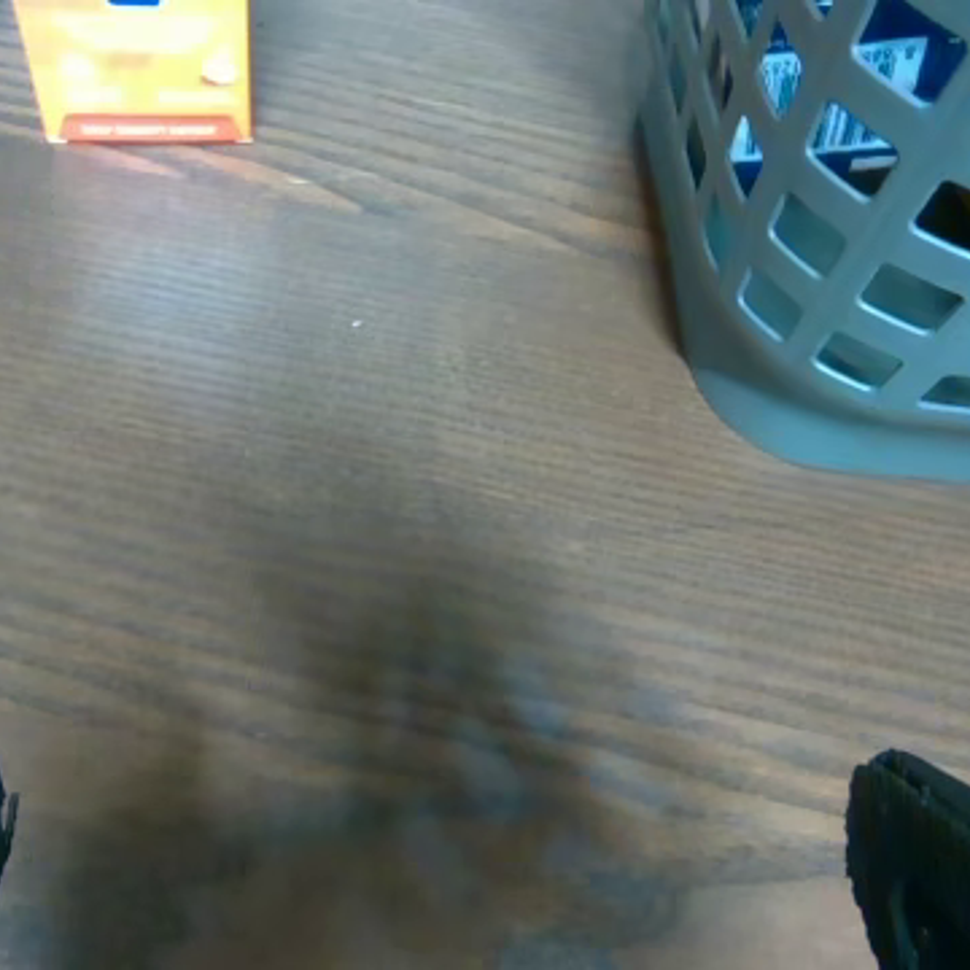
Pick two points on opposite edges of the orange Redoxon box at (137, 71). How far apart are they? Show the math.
Physical span ~ 6.6 cm
Edge pixels: (30, 71), (249, 71)
Apparent span = 249 - 30 = 219 px
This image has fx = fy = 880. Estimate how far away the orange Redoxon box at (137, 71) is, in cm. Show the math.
Distance = focal length * physical span / apparent span = 880 * 6.6 / 219 = 26.5 cm
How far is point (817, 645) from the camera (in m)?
0.226
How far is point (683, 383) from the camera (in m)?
0.269
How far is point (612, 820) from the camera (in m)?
0.194
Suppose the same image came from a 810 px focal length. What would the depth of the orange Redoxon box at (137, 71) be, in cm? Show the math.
Distance = focal length * physical span / apparent span = 810 * 6.6 / 219 = 24.4 cm
